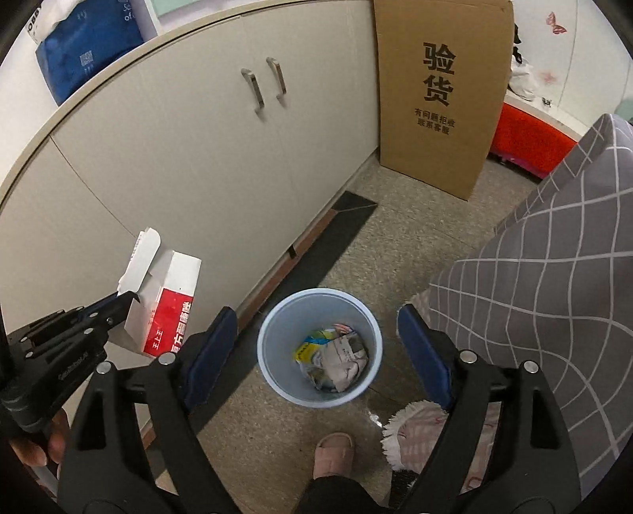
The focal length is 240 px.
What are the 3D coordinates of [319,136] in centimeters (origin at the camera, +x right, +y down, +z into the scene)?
(0.5, -30.8, 65.8)

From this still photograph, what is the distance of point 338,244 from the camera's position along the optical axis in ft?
2.87

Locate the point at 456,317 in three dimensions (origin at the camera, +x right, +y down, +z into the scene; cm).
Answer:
(16.9, 9.0, 25.3)

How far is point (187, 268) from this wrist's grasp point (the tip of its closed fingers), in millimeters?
139

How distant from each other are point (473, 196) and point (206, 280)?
3.453 feet

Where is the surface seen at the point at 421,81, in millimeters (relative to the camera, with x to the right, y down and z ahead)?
(346, -540, 629)

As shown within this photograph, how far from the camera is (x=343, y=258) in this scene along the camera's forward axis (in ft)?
2.75

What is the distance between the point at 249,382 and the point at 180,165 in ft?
2.11

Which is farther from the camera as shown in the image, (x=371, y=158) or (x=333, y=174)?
(x=371, y=158)

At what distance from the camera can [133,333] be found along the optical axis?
0.14 m

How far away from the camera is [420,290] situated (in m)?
0.73

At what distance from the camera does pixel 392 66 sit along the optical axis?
25.32 inches

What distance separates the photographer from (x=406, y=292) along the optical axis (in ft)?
2.41

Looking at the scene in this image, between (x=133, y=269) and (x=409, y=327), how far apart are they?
20.0 cm

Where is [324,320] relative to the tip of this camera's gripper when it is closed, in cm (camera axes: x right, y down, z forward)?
(1.7, 17.0, 50.6)

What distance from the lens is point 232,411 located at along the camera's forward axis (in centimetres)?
60.3

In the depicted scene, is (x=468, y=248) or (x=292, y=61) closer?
(x=292, y=61)

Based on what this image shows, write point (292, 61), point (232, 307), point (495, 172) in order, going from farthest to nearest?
point (495, 172), point (232, 307), point (292, 61)

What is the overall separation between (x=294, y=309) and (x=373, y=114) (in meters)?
0.78

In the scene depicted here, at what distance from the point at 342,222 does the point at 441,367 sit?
867 mm

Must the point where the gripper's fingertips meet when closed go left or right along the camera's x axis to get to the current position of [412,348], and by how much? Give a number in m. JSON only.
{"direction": "right", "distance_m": 0.039}

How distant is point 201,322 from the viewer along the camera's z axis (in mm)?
594

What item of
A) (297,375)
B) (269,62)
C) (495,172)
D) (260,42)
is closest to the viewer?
(260,42)

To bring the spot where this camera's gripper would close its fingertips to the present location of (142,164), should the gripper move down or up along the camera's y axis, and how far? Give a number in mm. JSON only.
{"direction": "up", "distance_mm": 165}

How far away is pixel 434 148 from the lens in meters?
0.81

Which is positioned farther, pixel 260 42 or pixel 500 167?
pixel 500 167

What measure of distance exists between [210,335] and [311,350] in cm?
60.3
